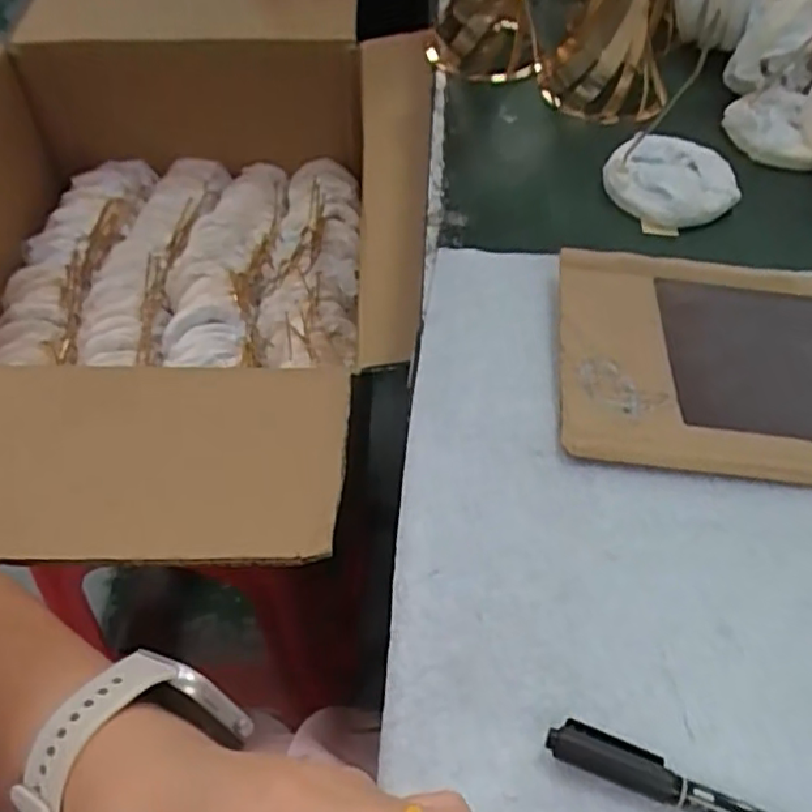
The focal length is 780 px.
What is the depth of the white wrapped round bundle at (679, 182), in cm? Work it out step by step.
Endpoints: (605, 162), (739, 201)
Real size ≈ 9.0 cm
Size in the image = √((739 − 605)² + (201 − 162)²) = 140 px
Distance from the camera = focal length × real size / size in the image = 780 × 9.0 / 140 = 50.1 cm
